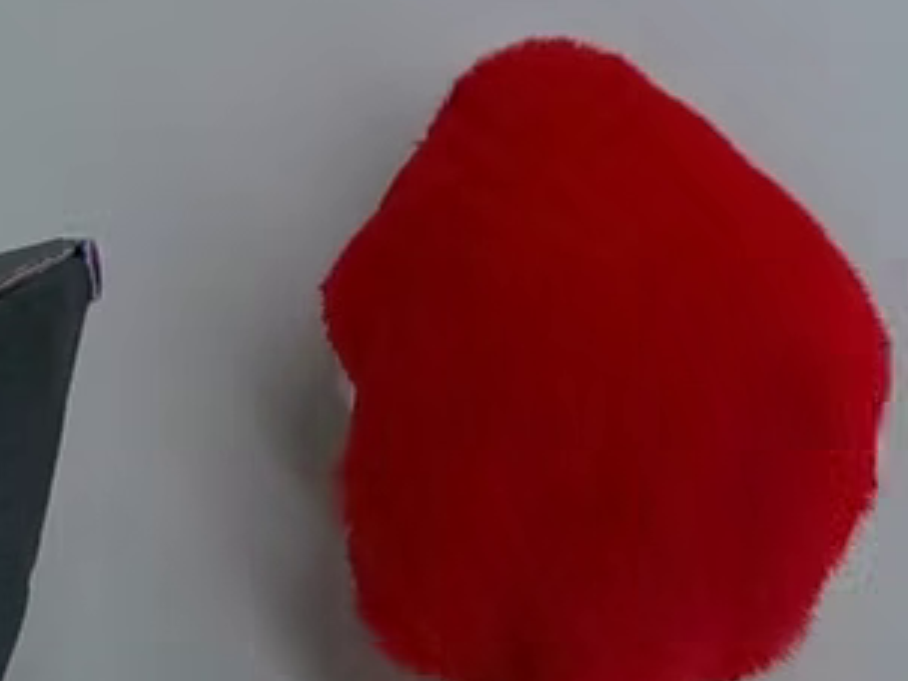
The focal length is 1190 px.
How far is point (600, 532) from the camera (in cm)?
11.4
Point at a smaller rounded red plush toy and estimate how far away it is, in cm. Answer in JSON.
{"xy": [609, 352], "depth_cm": 11.9}
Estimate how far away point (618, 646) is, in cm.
11.3
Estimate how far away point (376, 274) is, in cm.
13.4
